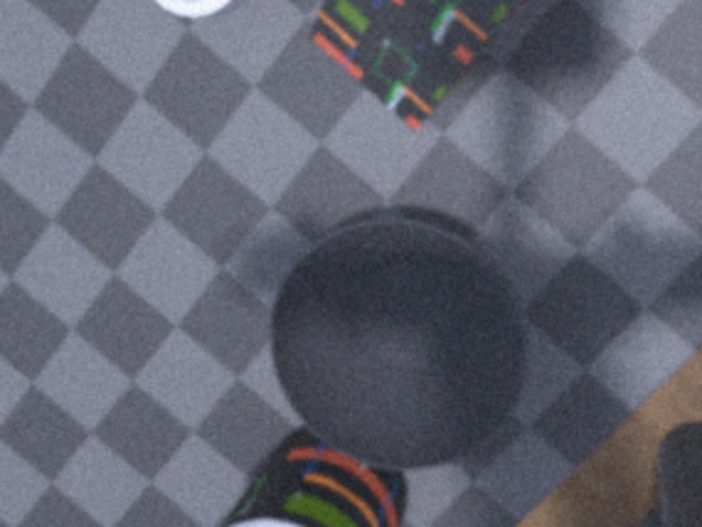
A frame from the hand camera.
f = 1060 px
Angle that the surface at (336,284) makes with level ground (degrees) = 47
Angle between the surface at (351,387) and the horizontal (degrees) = 51
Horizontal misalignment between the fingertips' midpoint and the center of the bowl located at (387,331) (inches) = 4
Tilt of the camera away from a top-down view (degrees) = 20
